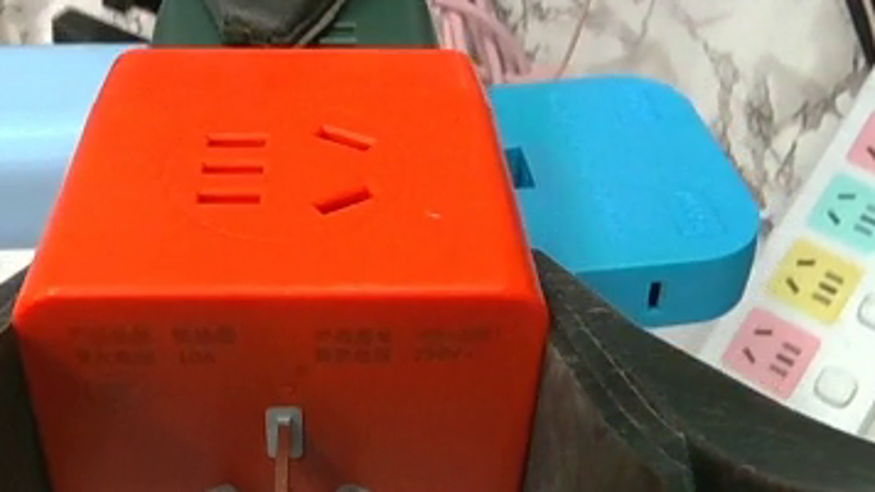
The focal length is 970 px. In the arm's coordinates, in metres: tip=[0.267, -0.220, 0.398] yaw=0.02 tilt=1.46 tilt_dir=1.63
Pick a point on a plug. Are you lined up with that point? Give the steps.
Plug: at (281, 316)
Spot straight below the gripper: (304, 275)
Error right in the image ≈ 0.013 m, after correcting for the viewing angle (in raw pixels, the point is left of the landing spot)
Error up in the image ≈ -0.024 m
Image right, in the arm's axes = (cos(yaw), sin(yaw)) = (cos(0.02), sin(0.02)) = (1.000, 0.020)
Image up, in the arm's axes = (-sin(yaw), cos(yaw)) = (-0.020, 1.000)
Move = error right × image right + error up × image up = 0.013 × (1.000, 0.020) + (-0.024) × (-0.020, 1.000) = (0.013, -0.024) m
New position = tip + move = (0.267, -0.220) + (0.013, -0.024) = (0.280, -0.244) m
Distance to move = √(0.013² + (-0.024)²) = 0.027 m
Lined up (within 0.02 m)? 0.027 ≥ 0.02, so no
